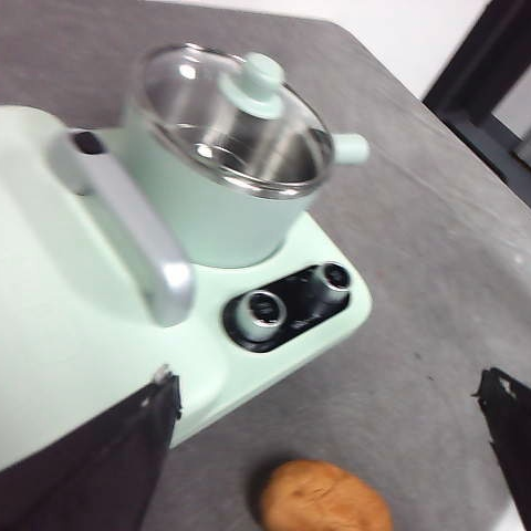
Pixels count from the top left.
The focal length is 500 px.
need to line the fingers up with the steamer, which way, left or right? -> left
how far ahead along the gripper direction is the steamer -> 22.1 cm
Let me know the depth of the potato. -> 34.5 cm
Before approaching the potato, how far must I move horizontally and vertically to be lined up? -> left by 0.5 cm and down by 20.0 cm
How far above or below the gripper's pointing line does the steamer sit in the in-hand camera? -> up by 0.3 cm
